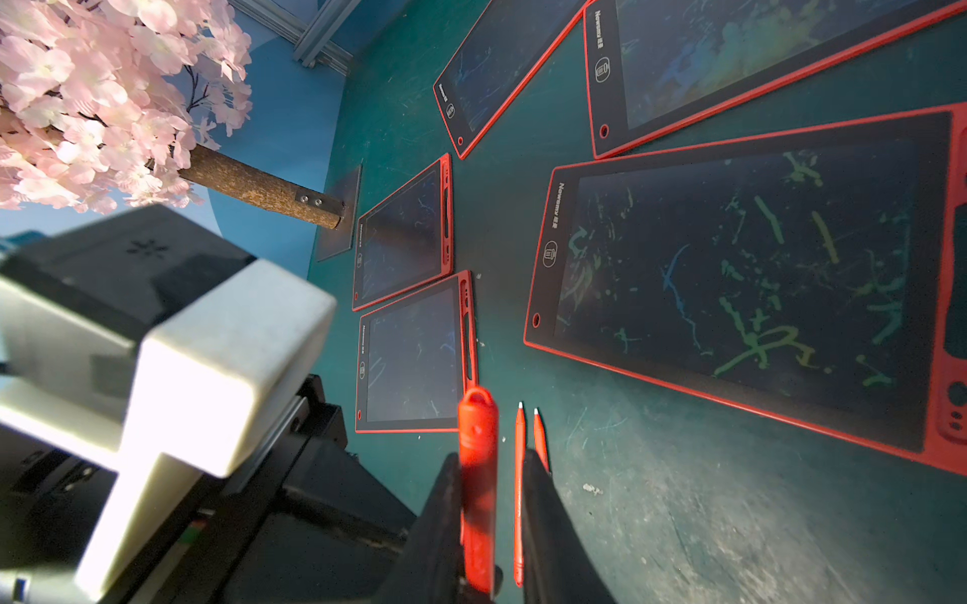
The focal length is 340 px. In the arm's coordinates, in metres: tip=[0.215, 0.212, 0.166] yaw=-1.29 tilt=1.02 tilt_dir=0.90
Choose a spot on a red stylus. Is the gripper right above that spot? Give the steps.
Red stylus: pixel (478, 416)
Going straight down, the gripper lands at: (666, 435)
Offset right in the picture ≈ 0.013 m (measured in the arm's xy plane; from this camera angle, the point appears left of the landing spot)
Offset up in the picture ≈ 0.016 m
Picture right, in the arm's axes = (cos(yaw), sin(yaw)) = (cos(-1.29), sin(-1.29)) = (0.277, -0.961)
Picture up, in the arm's axes = (-sin(yaw), cos(yaw)) = (0.961, 0.277)
Move = offset right * picture right + offset up * picture up = 0.013 * (0.277, -0.961) + 0.016 * (0.961, 0.277) = (0.019, -0.008) m
New position = tip + move = (0.215, 0.212) + (0.019, -0.008) = (0.234, 0.204) m
Length of the move = sqrt(0.019^2 + (-0.008)^2) = 0.021 m
Lined up (within 0.02 m)? 0.021 >= 0.02, so no
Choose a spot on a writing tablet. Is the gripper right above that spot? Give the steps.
Writing tablet: pixel (743, 271)
Going straight down, the gripper lands at: (666, 435)
Offset right in the picture ≈ 0.053 m
Offset up in the picture ≈ 0.084 m
Picture right, in the arm's axes = (cos(yaw), sin(yaw)) = (cos(-1.29), sin(-1.29)) = (0.277, -0.961)
Picture up, in the arm's axes = (-sin(yaw), cos(yaw)) = (0.961, 0.277)
Move = offset right * picture right + offset up * picture up = 0.053 * (0.277, -0.961) + 0.084 * (0.961, 0.277) = (0.095, -0.028) m
New position = tip + move = (0.215, 0.212) + (0.095, -0.028) = (0.310, 0.184) m
Length of the move = sqrt(0.095^2 + (-0.028)^2) = 0.099 m
Lined up (within 0.02 m)? 0.099 >= 0.02, so no
